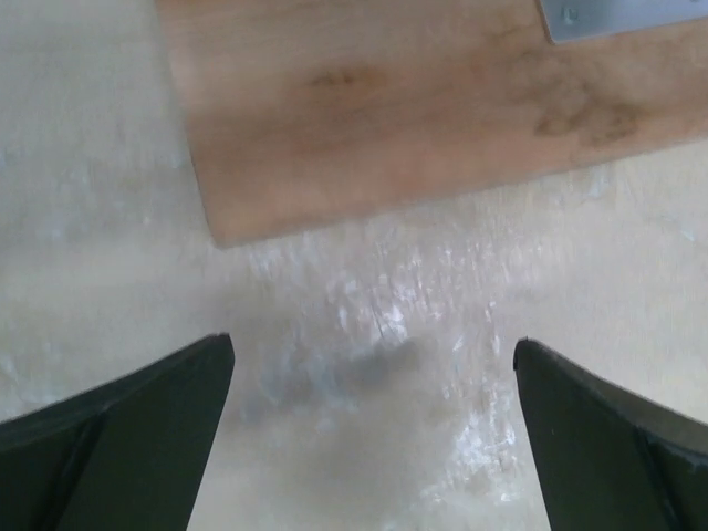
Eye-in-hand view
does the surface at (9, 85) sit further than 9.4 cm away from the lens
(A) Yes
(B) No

(A) Yes

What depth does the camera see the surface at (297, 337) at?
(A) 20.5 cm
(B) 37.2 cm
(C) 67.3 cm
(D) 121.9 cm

(A) 20.5 cm

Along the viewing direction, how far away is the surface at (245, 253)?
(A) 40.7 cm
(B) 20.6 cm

(B) 20.6 cm

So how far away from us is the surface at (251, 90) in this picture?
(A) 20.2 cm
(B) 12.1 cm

(A) 20.2 cm

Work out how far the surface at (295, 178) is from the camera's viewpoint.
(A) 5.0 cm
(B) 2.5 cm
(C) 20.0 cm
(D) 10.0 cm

(C) 20.0 cm

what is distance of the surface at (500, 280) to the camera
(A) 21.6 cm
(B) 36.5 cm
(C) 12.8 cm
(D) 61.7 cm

(A) 21.6 cm

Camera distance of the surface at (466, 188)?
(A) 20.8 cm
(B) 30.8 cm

(A) 20.8 cm

